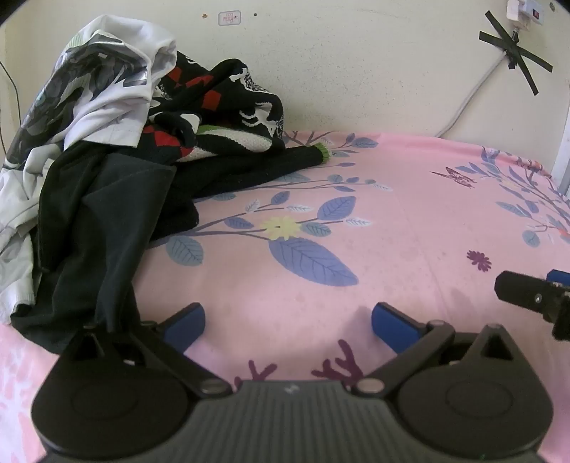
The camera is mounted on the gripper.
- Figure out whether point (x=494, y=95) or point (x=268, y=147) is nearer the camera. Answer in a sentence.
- Point (x=268, y=147) is closer to the camera.
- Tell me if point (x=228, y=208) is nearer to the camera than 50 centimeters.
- Yes
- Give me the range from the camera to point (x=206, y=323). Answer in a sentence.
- The depth is 14.6 centimeters.
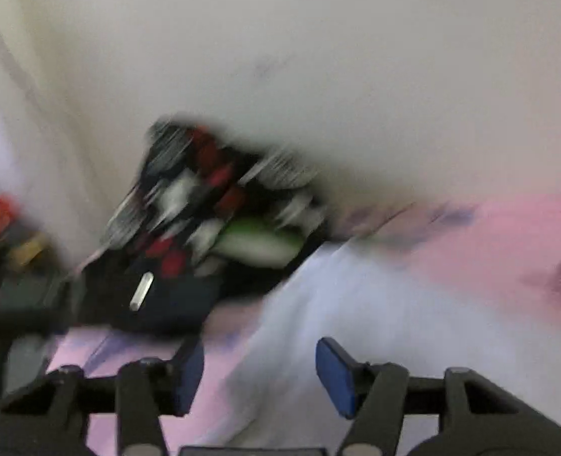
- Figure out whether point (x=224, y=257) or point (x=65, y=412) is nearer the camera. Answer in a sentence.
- Point (x=65, y=412) is closer to the camera.
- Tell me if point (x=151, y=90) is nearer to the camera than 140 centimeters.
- Yes
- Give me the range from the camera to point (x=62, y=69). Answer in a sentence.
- The depth is 65.9 centimeters.
